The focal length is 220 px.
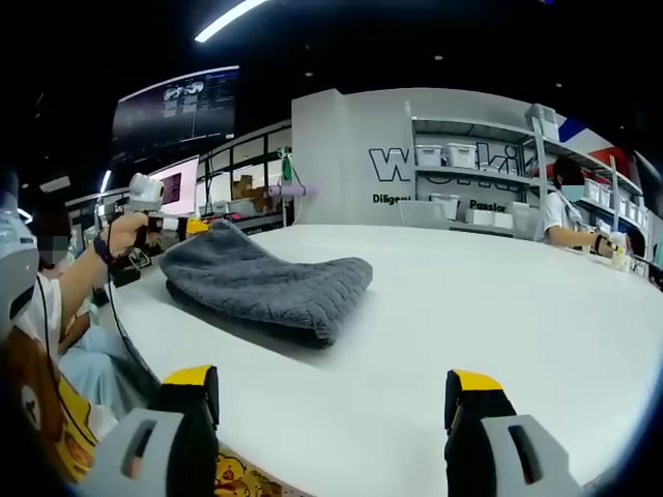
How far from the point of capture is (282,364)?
0.175 metres

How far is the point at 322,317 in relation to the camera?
0.619 ft

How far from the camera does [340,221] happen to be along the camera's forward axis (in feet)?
8.955

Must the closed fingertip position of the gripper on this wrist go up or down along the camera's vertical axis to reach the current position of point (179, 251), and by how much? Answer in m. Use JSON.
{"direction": "up", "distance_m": 0.079}

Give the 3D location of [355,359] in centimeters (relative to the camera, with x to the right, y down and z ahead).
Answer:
(2.0, 8.5, 18.1)

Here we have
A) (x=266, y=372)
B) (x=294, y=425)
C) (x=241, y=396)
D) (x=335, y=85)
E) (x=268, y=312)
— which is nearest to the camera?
(x=294, y=425)

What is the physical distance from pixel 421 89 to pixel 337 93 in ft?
3.696

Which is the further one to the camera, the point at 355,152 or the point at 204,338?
the point at 355,152

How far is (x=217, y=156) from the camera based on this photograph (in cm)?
377.7

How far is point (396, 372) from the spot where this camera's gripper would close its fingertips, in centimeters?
6.3

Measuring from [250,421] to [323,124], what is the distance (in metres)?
3.061

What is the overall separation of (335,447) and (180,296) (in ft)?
1.112

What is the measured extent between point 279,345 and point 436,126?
2368 millimetres

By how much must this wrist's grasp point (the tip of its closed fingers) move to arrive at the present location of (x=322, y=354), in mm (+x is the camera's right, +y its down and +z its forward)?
(-21, 28, 62)

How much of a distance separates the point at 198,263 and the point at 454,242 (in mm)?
692

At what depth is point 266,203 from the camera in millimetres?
2664

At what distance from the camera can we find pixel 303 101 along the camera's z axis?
2.435 metres

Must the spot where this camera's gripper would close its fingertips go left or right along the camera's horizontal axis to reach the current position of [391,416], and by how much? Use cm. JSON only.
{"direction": "right", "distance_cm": 2.8}

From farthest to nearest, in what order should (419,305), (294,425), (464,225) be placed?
(464,225) > (419,305) > (294,425)

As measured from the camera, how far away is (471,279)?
1.104 feet

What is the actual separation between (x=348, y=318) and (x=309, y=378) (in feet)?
0.328

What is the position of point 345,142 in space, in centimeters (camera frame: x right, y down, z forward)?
(15.4, -155.1, 245.4)

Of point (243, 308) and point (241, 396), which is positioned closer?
point (241, 396)

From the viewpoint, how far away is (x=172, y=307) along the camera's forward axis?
0.269 m

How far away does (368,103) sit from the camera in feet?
7.310

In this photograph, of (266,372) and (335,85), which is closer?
(266,372)

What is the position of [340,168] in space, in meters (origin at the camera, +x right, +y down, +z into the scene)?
(0.088, -1.210, 2.551)
